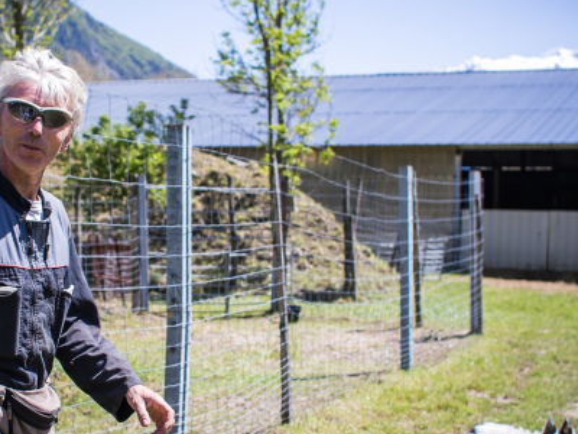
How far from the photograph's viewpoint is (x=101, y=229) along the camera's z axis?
1246cm

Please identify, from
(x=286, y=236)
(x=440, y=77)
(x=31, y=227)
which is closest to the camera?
(x=31, y=227)

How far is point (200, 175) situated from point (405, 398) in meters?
10.3

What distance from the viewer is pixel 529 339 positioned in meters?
10.3

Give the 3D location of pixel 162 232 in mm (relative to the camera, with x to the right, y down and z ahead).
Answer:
(-2302, 274, 13396)

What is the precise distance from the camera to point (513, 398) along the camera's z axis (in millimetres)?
6993

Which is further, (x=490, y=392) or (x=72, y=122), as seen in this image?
(x=490, y=392)

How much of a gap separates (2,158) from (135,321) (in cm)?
699

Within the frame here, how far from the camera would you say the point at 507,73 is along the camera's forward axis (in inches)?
1097

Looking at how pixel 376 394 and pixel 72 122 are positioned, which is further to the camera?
pixel 376 394

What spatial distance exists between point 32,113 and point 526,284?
17686mm

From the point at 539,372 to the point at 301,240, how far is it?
798cm

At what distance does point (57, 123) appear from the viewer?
7.23 feet

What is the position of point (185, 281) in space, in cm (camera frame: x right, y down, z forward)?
(-61, 38, 436)

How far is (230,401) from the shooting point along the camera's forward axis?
595 cm

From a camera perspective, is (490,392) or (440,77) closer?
(490,392)

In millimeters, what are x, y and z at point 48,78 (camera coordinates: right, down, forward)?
(-724, -416, 2199)

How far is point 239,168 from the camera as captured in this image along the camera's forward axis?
691 inches

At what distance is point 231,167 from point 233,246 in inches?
203

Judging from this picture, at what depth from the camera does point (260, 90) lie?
11162 mm

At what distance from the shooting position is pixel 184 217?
4.38 metres

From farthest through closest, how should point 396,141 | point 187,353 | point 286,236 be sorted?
1. point 396,141
2. point 286,236
3. point 187,353

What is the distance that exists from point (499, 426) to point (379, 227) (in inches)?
612
